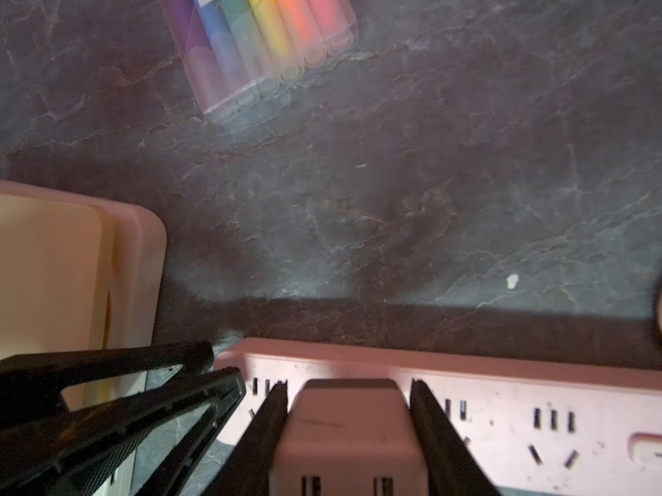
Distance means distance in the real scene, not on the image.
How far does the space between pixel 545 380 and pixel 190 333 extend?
189 mm

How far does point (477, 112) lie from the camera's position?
14.4cm

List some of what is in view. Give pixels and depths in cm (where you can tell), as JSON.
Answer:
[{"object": "adapter", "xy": [349, 424], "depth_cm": 7.8}, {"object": "clear case", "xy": [258, 65]}]

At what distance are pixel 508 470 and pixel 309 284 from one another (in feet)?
0.40

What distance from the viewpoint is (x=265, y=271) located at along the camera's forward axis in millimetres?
168

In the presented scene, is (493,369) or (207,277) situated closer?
(493,369)

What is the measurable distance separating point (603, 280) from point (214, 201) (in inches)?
8.48

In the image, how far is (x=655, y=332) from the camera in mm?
129

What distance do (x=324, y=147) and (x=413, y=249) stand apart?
0.07 metres

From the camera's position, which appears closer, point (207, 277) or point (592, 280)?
point (592, 280)

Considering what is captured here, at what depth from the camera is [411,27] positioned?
0.493ft

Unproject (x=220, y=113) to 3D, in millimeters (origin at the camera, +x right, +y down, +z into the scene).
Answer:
(-64, -73, 164)

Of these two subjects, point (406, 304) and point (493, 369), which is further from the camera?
point (406, 304)

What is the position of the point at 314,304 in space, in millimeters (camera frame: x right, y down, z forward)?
(-9, 30, 162)

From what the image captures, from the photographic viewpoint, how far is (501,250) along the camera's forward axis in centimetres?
14.2

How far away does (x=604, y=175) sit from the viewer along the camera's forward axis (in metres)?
0.13

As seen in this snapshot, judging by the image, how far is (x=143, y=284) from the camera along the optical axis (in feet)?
0.55

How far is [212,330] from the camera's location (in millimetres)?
175
